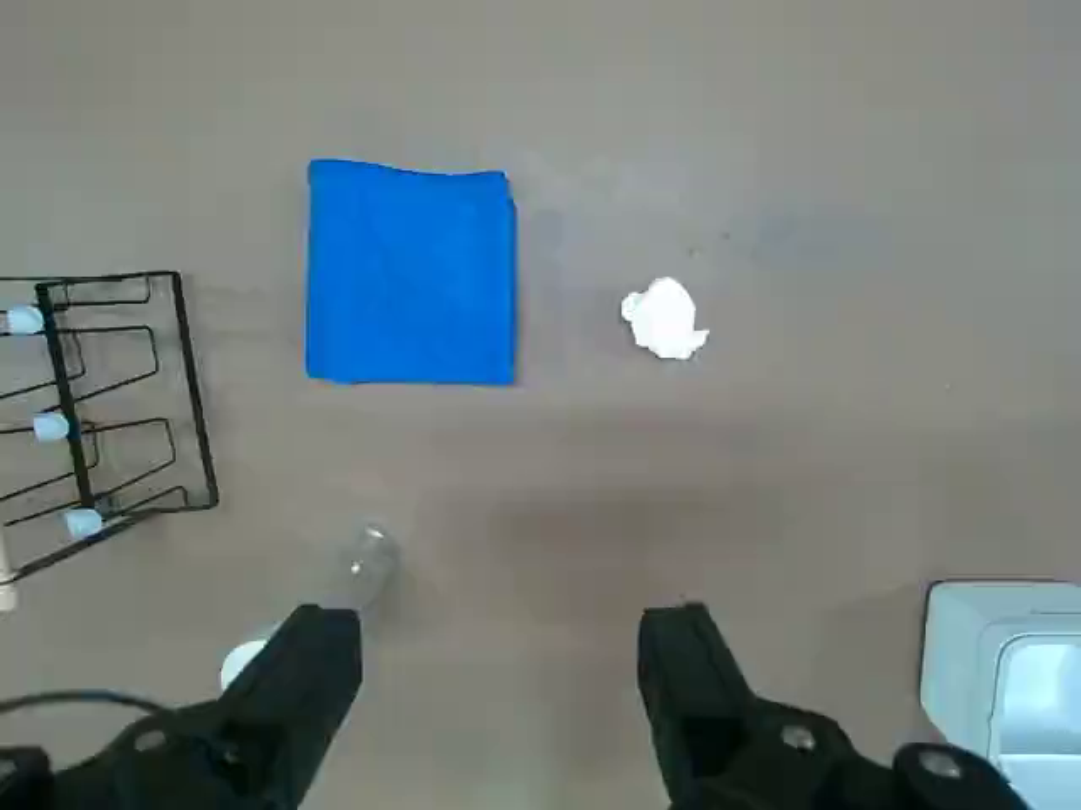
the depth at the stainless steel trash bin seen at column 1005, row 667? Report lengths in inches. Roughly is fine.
Roughly 20 inches from the viewpoint.
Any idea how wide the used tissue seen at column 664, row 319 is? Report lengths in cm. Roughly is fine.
About 6 centimetres, judging by the image.
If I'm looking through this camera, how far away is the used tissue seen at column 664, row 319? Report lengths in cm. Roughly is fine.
Looks like 58 centimetres.
